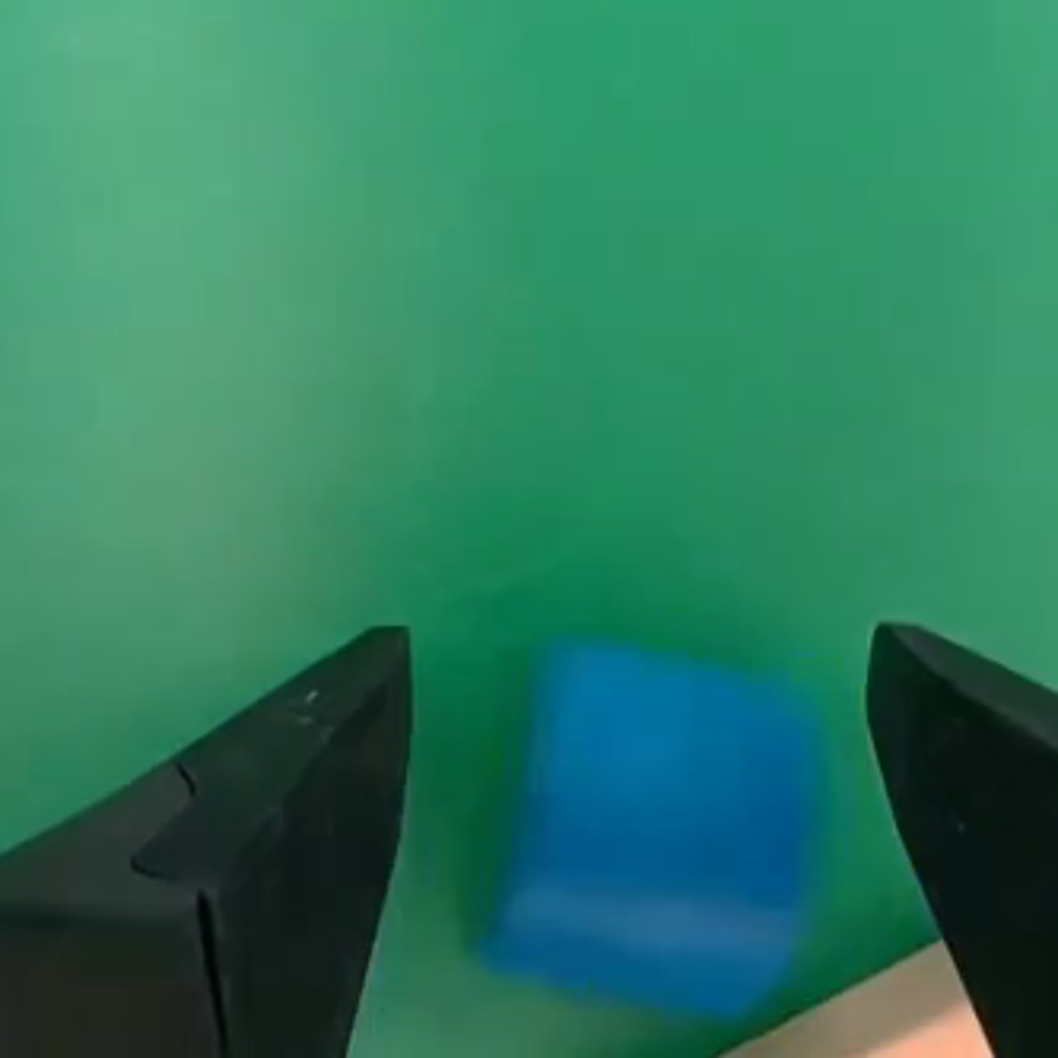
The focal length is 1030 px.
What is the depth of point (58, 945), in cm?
4.3
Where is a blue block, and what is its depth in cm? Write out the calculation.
Pixel: (662, 827)
Opposite edges: (632, 1002), (698, 662)
Apparent span = sqrt((698 - 632)**2 + (1002 - 662)**2) = 346 px
True span ~ 4.0 cm
Distance = focal length * true span / apparent span = 1030 * 4.0 / 346 = 11.9 cm
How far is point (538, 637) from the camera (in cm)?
13.0
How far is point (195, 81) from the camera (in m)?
0.129
